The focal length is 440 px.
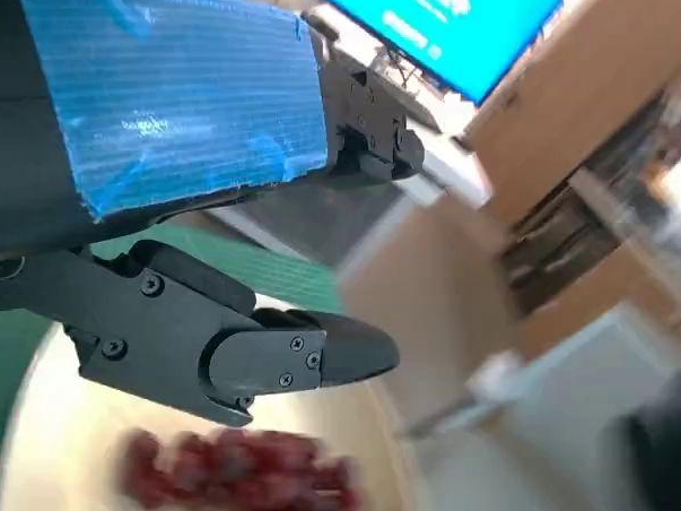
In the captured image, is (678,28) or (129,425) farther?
(678,28)

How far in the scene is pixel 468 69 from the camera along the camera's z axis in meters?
1.279

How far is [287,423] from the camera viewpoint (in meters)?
0.322

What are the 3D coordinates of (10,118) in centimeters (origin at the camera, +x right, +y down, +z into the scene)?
(-3.7, -1.6, 4.9)

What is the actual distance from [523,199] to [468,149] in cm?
242.9

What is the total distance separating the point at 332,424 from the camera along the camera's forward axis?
0.332 metres

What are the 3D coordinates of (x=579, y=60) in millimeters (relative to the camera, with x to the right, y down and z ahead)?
(1682, -1369, 3122)

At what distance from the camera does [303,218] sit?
65.42 inches

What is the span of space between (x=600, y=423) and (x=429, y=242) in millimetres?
2026

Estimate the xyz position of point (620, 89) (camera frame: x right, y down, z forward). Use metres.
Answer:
(1.947, -1.151, 3.090)

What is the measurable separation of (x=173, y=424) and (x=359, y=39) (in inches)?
59.08

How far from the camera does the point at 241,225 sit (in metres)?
1.600

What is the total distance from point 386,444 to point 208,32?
0.306m

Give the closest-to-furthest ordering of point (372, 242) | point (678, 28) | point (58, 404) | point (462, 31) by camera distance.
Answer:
point (58, 404), point (462, 31), point (372, 242), point (678, 28)

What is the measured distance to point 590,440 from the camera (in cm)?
85.8

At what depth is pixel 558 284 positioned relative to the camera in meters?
2.672

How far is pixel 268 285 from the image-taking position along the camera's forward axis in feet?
1.441

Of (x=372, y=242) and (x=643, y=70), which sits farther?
(x=643, y=70)

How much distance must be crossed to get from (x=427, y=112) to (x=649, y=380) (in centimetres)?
95.5

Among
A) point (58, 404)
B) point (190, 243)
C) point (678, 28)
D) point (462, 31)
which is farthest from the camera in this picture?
point (678, 28)

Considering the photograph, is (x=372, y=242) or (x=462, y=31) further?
(x=372, y=242)

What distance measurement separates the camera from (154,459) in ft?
0.787

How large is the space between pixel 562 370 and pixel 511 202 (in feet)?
9.973
